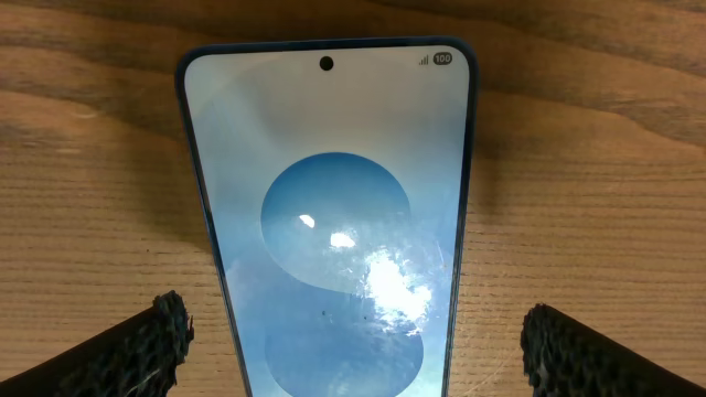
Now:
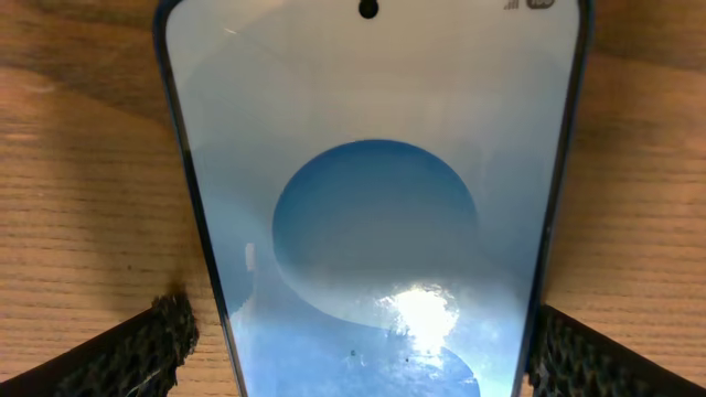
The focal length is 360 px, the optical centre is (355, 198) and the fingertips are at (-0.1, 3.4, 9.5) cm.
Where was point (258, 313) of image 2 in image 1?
[250, 282]
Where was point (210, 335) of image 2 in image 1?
[211, 304]
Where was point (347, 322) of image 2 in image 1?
[319, 288]
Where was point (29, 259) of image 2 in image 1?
[67, 246]
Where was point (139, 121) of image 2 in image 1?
[159, 138]
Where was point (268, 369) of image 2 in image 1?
[259, 328]
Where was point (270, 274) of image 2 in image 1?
[260, 251]
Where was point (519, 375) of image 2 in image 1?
[450, 328]
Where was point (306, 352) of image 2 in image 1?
[288, 312]
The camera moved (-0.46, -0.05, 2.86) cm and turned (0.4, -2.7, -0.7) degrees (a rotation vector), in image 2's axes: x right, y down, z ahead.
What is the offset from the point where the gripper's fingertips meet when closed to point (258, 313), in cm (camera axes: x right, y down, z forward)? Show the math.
Match in image 1: (250, 282)
Lens distortion: small
Corrected for the turn = (250, 282) rotated by (-0.4, 2.7, 0.7) degrees = (267, 282)
Parallax in y = 282 − 313 = -31 px
Pixels from centre = 282 − 198 = 84 px
Depth = (focal length × move down − pixels from centre × move ahead) ÷ parallax = (360 × (-0.05) − 84 × 2.86) ÷ (-31) = (-18 − 240.24) ÷ (-31) = -258.24 ÷ (-31) = 8.3 cm
Right of the camera = (x − centre x) × depth ÷ focal length = (258 − 355) × 8.3 ÷ 360 = -2.2 cm
Down from the camera = (y − centre y) × depth ÷ focal length = (313 − 198) × 8.3 ÷ 360 = 2.7 cm
Offset = (right, down, depth) − fingertips = (-2.2, 2.7, 8.3) − (-0.1, 3.4, 9.5) = (-2.1, -0.7, -1.2) cm
If I closed now, would that point be between the fingertips? maybe
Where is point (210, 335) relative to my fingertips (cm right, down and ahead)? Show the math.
Match in image 1: (211, 304)
Lens distortion: small
Corrected for the turn = (211, 304) rotated by (-0.4, 2.7, 0.7) degrees = (229, 303)
Parallax in y = 303 − 335 = -32 px
Pixels from centre = 303 − 198 = 105 px
Depth = (focal length × move down − pixels from centre × move ahead) ÷ parallax = (360 × (-0.05) − 105 × 2.86) ÷ (-32) = (-18 − 300.3) ÷ (-32) = -318.3 ÷ (-32) = 9.9 cm
Right of the camera = (x − centre x) × depth ÷ focal length = (210 − 355) × 9.9 ÷ 360 = -4.0 cm
Down from the camera = (y − centre y) × depth ÷ focal length = (335 − 198) × 9.9 ÷ 360 = 3.8 cm
Offset = (right, down, depth) − fingertips = (-4.0, 3.8, 9.9) − (-0.1, 3.4, 9.5) = (-3.9, 0.4, 0.4) cm
If I closed now, would that point be between the fingertips? maybe
